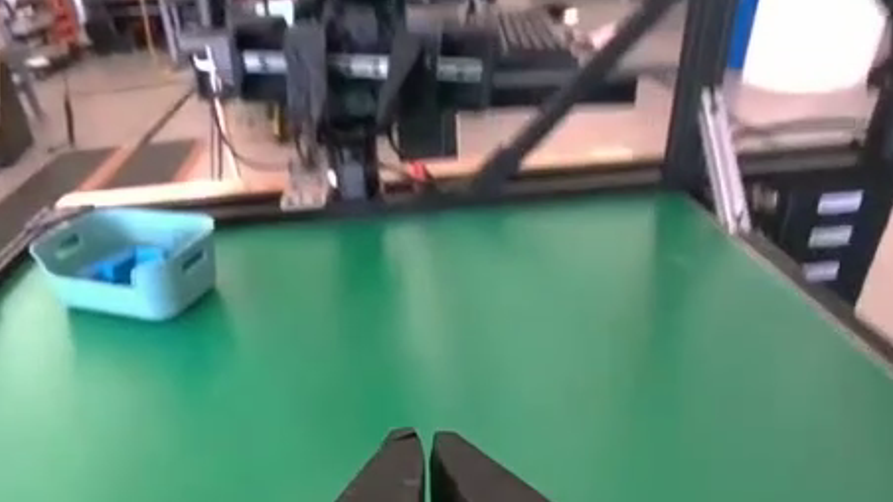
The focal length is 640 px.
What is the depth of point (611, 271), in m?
0.57
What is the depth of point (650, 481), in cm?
35.7
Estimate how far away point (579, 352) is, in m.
0.48
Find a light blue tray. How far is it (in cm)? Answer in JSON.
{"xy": [107, 257], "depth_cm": 64.4}
